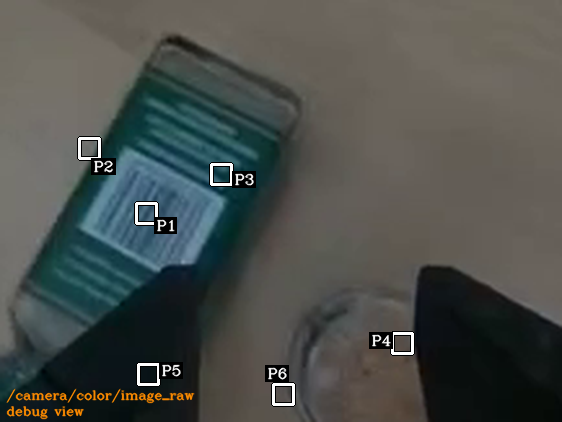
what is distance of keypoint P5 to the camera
The depth at keypoint P5 is 7.5cm.
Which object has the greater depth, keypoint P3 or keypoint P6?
Of the two, keypoint P3 and keypoint P6, the farther is keypoint P6.
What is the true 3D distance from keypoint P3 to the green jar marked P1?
Going straight from keypoint P3 to the green jar marked P1 covers 2.0cm.
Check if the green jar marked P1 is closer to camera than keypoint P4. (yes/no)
Yes.
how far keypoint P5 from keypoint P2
The vector from keypoint P5 to keypoint P2 has a length of 18.6cm.
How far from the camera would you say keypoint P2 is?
Relative to the camera, keypoint P2 sits at a depth of 25.1cm.
